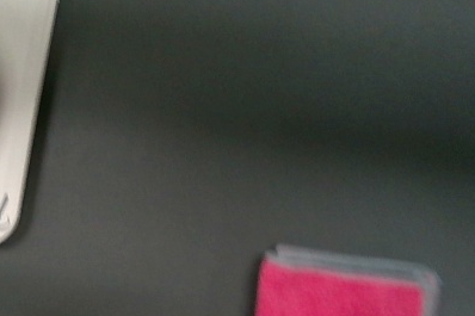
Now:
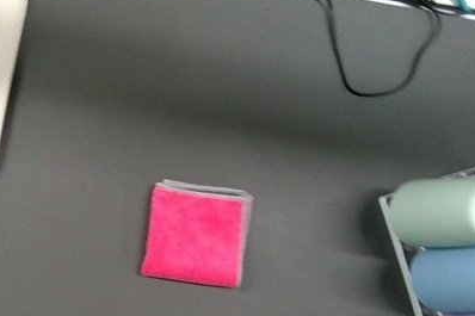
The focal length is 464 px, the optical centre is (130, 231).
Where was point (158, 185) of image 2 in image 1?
[268, 258]
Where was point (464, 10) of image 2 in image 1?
out of view
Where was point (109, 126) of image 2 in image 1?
[186, 162]
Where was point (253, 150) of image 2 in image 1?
[439, 195]
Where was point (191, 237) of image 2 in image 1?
out of view
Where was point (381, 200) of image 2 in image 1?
out of view
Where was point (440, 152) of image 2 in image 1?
out of view
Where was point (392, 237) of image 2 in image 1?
out of view
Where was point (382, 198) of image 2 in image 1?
out of view
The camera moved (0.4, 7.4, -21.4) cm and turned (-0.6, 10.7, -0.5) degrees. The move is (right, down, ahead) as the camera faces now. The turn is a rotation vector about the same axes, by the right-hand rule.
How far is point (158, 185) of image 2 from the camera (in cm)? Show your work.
Match in image 1: (268, 258)
Lens distortion: small
Corrected for the turn = (268, 258) rotated by (0.6, -10.7, 0.5) degrees = (177, 253)
Disparity in y = 253 - 185 = 68 px
Pixels from centre = 253 - 231 = 22 px
Depth = (focal length * move down - pixels from centre * move ahead) / disparity = (464 * 7.4 - 22 * (-21.4)) / 68 = (3433.6 - (-470.8)) / 68 = 3904.4 / 68 = 57.4 cm
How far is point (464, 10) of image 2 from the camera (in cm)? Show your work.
Match in image 1: out of view, so can't triangulate
Depth by eye ~ 56.8 cm
